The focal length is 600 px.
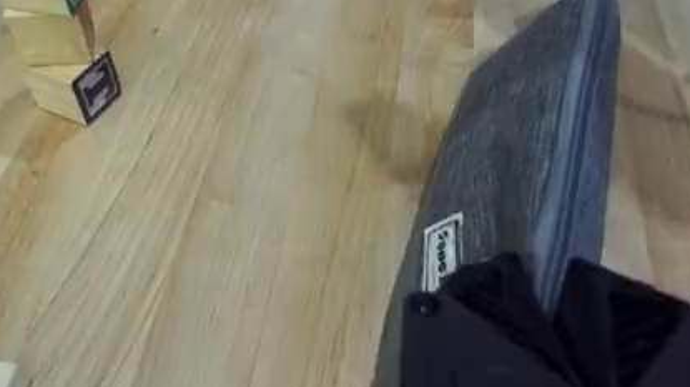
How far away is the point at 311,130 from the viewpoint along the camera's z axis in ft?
1.095

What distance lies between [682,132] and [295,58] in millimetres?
237

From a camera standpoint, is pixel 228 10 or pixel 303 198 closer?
pixel 303 198

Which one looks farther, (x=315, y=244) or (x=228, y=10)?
(x=228, y=10)

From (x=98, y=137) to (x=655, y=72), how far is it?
1.114 feet

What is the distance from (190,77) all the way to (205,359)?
0.561 ft

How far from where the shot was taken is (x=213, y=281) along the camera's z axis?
27.3 centimetres

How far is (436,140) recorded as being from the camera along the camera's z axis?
1.101 ft

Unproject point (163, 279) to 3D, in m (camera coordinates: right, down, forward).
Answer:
(-0.079, 0.038, 0.272)

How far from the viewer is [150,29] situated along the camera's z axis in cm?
37.6

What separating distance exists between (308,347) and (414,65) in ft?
0.640

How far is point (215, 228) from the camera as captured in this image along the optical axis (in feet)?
0.953

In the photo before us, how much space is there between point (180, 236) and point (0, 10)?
0.199 metres

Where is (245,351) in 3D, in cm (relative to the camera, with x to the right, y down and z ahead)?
(-4.1, 6.6, 25.3)

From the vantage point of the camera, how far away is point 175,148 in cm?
32.0

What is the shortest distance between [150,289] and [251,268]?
0.044 m

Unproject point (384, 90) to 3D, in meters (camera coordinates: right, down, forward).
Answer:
(0.024, -0.060, 0.358)

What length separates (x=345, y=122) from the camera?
34.0cm

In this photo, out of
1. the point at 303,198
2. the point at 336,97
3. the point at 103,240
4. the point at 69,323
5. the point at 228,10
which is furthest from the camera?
the point at 228,10

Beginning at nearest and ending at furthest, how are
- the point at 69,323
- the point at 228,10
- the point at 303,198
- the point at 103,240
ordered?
the point at 69,323, the point at 103,240, the point at 303,198, the point at 228,10

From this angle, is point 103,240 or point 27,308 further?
point 103,240

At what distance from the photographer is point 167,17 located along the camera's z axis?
384 mm

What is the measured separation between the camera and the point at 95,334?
0.254 metres
